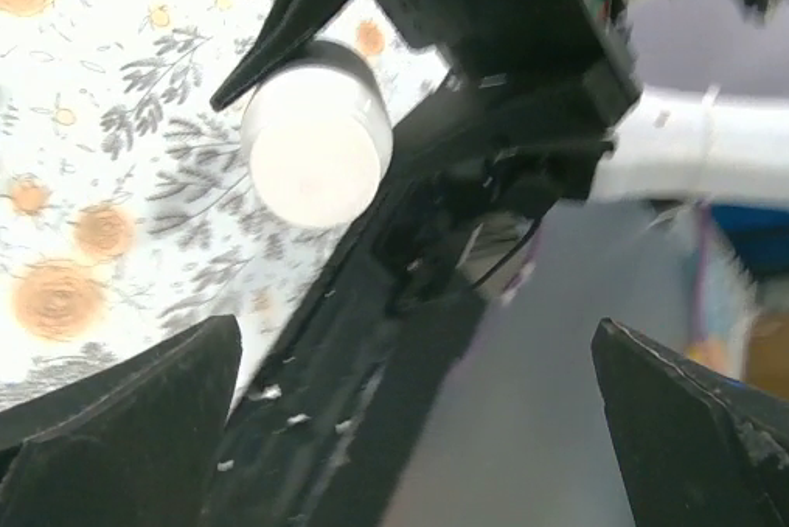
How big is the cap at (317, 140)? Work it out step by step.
Physical span ≈ 5.5 cm
Endpoints: (291, 63), (346, 223)
Span in the image = sqrt((346 - 291)^2 + (223 - 63)^2) = 169 px
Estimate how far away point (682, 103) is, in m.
0.39
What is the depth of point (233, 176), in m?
0.38
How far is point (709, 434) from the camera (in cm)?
9.1
